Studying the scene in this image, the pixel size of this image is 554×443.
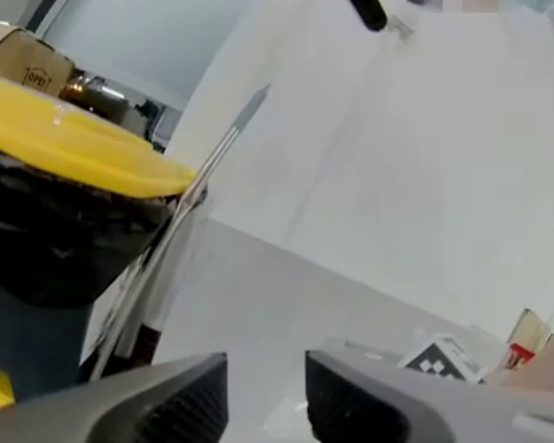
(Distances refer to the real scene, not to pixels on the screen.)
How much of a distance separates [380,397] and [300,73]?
0.662 meters

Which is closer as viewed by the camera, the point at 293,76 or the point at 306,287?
the point at 306,287

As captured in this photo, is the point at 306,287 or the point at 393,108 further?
the point at 393,108

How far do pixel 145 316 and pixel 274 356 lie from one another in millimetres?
406

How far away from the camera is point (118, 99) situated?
2.757ft

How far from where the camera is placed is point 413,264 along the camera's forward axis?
734 mm

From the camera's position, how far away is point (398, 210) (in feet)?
2.268

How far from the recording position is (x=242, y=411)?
1.358 ft

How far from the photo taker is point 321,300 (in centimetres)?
41.9

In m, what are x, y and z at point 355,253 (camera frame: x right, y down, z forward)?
(0.225, 0.091, 0.674)

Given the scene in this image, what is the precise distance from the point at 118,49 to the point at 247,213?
0.836 m

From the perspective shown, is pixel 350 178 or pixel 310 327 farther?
pixel 350 178

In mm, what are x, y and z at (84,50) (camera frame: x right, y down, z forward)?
(-734, -678, 683)

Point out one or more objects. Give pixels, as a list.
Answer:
- yellow-lidded black bin (42, 232)

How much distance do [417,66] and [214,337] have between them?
927 millimetres

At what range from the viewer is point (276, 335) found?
41.0 cm

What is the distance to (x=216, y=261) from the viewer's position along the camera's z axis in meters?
0.382

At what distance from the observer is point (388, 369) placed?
8.0 cm
